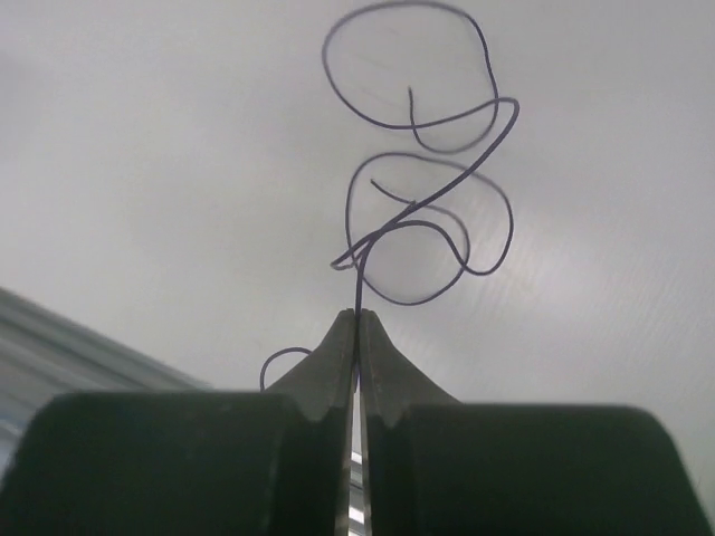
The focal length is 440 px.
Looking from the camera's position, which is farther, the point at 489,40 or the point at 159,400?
the point at 489,40

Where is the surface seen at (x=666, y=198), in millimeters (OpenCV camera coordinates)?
(193, -42, 278)

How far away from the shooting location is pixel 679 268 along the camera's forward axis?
27.9 centimetres

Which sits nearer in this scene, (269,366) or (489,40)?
(489,40)

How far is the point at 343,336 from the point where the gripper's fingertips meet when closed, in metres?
0.034

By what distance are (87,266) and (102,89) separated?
0.128 meters

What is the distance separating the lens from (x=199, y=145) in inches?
12.00

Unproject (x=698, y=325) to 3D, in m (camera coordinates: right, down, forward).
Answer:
(0.216, 0.039, 0.280)

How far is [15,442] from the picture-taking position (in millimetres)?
342

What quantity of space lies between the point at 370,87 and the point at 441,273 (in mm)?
132

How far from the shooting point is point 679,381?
0.284 meters

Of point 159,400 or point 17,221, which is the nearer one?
point 159,400

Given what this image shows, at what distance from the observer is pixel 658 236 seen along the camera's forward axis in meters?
0.279

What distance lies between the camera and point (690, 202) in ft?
0.908

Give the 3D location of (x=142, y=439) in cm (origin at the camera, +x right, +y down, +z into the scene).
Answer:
(-1.7, 1.3, 3.2)

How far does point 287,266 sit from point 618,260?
219 mm

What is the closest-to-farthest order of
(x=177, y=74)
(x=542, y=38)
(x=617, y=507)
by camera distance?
(x=617, y=507) → (x=542, y=38) → (x=177, y=74)

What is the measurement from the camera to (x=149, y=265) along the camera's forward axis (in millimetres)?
318

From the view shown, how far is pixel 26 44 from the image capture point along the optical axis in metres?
0.309

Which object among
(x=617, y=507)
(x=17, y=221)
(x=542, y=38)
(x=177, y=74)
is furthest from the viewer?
(x=17, y=221)

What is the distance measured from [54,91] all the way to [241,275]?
0.620 feet

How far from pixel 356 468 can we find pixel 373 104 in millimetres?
239

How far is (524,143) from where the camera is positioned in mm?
283

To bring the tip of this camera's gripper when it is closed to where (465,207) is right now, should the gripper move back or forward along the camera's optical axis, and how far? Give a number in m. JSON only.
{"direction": "forward", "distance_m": 0.140}

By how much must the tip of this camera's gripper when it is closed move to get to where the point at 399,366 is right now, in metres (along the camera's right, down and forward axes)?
(0.009, 0.004, -0.055)

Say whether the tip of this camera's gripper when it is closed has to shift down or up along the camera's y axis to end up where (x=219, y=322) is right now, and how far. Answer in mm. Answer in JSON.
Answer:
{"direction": "down", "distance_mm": 24}

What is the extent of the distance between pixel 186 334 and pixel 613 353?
0.979 feet
